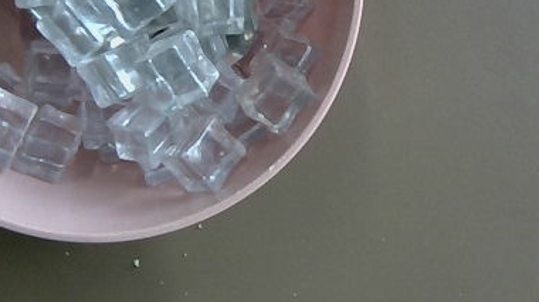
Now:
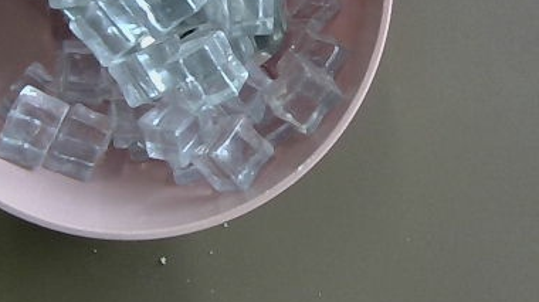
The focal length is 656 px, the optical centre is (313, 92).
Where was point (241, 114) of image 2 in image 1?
[213, 114]
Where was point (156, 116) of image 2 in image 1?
[126, 117]
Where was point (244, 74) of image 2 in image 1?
[215, 74]
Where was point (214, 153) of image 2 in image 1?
[185, 154]
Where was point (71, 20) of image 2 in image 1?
[38, 20]
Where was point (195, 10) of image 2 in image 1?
[163, 9]
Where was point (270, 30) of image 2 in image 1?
[241, 29]
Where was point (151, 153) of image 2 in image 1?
[121, 154]
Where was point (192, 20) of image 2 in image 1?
[162, 19]
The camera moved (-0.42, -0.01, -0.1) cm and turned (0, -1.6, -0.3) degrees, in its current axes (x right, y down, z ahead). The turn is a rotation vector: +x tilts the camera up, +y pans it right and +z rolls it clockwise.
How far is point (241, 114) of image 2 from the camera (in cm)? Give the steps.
Match in image 1: (213, 114)
Lens distortion: small
Without the rotation = (213, 114) rotated by (0, 1.6, 0.3) degrees = (232, 113)
Disparity in x = 232 - 241 = -9 px, too small to triangulate
Estimated depth ≈ 26.8 cm
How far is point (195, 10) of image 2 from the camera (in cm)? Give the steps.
Match in image 1: (163, 9)
Lens distortion: small
Without the rotation = (163, 9) rotated by (0, 1.6, 0.3) degrees = (183, 9)
Disparity in x = 183 - 195 = -12 px
Pixels from centre = 183 - 313 = -130 px
Depth = (focal length · move right - pixels from centre · move ahead) / disparity = (656 · (-0.42) - (-130) · (-0.1)) / (-12) = (-275.52 - 13) / (-12) = -288.52 / (-12) = 24.0 cm
